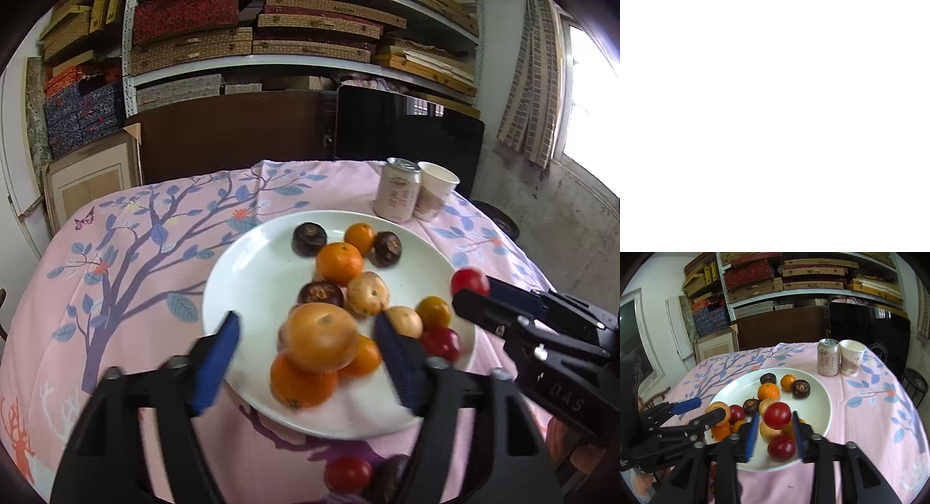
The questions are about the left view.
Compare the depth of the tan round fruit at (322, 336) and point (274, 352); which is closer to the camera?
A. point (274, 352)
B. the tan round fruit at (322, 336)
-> B
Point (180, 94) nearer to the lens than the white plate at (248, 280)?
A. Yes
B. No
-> B
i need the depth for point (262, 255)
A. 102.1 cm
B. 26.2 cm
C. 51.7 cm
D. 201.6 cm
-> B
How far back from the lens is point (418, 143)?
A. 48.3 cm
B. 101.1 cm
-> B
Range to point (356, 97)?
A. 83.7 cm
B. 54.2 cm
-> A
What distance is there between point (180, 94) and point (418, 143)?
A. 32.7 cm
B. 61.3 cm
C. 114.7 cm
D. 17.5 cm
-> C
